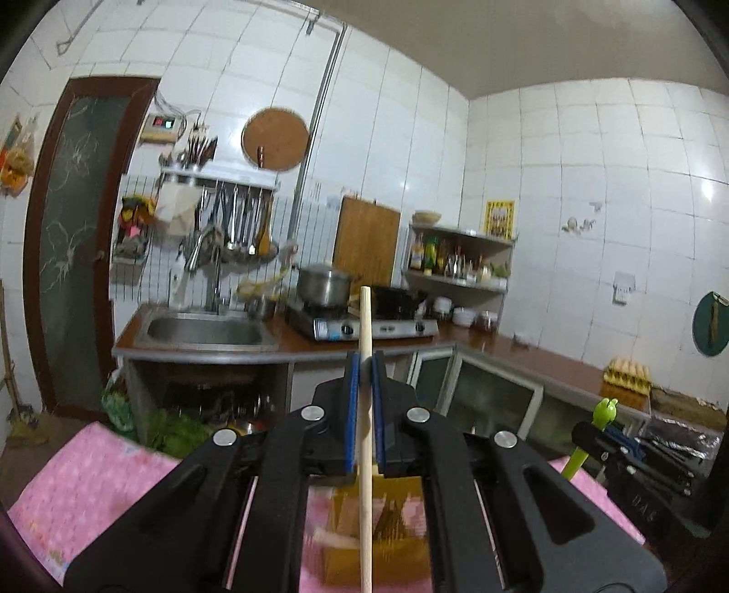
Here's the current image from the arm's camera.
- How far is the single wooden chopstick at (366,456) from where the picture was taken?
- Somewhere near 10.1 cm.
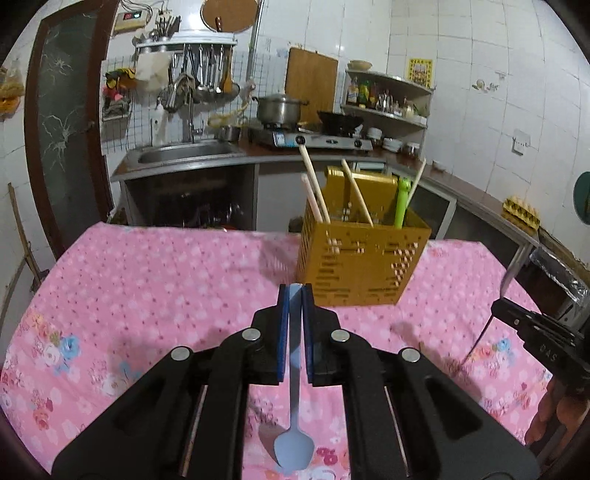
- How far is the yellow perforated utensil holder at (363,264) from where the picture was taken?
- Somewhere near 26.7 cm.
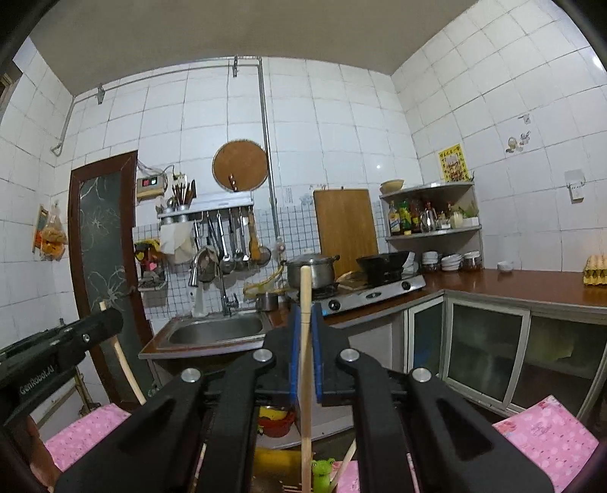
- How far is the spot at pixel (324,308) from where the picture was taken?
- Somewhere near 100.3 cm.
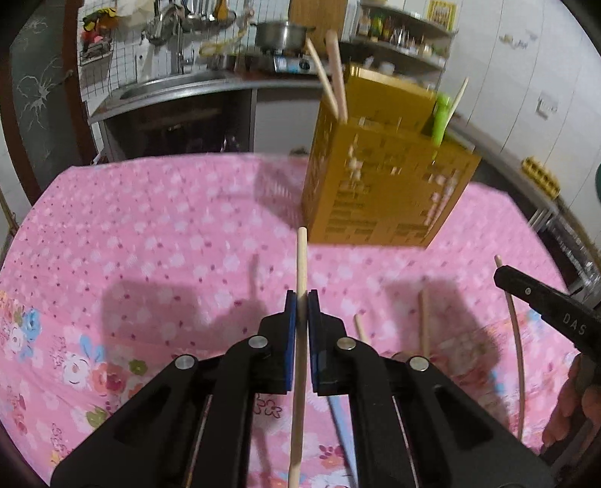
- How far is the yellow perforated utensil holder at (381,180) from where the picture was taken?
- Somewhere near 18.4 cm.
